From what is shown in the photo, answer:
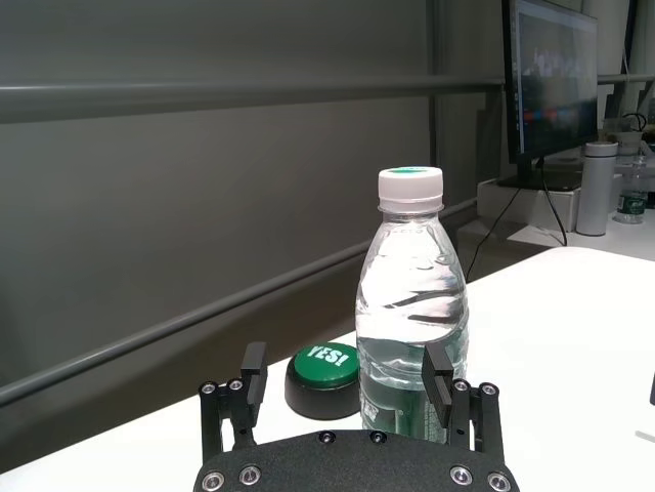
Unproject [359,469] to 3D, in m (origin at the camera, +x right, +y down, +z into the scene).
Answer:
(0.009, 0.055, 0.098)

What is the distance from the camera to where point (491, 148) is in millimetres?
1245

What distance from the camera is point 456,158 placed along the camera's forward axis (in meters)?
1.475

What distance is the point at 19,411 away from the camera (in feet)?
2.289

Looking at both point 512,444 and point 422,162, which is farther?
point 422,162

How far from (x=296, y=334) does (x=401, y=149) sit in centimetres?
64.9

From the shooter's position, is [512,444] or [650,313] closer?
[512,444]

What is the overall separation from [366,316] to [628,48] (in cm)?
375.7

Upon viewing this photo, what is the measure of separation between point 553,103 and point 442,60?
43.8 centimetres

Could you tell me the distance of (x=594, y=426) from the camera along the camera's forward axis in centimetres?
32.1

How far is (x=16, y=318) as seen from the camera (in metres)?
0.662

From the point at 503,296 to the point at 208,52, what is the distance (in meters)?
0.702

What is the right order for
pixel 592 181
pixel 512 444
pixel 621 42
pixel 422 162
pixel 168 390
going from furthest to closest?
1. pixel 621 42
2. pixel 422 162
3. pixel 592 181
4. pixel 168 390
5. pixel 512 444

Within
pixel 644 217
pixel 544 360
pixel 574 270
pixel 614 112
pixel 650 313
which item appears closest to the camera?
pixel 544 360

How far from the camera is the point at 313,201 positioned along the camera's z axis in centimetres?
104.9

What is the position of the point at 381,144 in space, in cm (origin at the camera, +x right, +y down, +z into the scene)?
(16.8, -29.9, 118.4)

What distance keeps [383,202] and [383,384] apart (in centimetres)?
9.3

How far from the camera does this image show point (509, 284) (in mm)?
585

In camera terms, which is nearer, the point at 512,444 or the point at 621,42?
the point at 512,444

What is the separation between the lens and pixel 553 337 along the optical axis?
44.6cm

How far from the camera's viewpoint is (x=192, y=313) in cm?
66.7

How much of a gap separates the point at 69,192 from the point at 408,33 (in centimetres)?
100.4

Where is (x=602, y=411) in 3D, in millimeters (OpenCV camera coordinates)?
(235, 140, 335)
